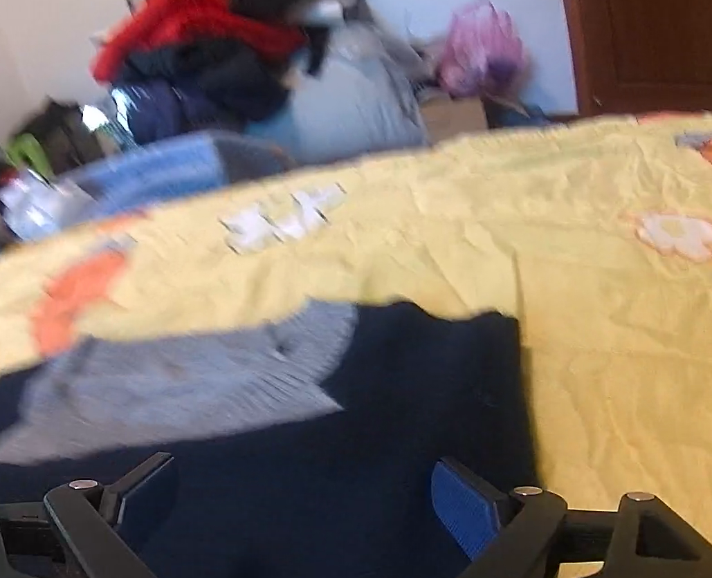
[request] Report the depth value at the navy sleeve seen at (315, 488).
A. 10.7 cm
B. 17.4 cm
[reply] B.
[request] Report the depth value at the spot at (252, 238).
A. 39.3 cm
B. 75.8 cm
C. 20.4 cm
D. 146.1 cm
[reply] A.
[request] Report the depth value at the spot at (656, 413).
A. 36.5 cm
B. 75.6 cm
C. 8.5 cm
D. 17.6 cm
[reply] D.
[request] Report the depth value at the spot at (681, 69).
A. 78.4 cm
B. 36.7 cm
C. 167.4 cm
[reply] C.
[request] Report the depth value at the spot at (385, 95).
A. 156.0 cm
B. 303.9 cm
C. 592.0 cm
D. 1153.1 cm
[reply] A.
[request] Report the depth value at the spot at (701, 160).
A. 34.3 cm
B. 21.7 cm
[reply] A.
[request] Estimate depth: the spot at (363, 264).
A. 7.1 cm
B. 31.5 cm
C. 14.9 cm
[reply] B.
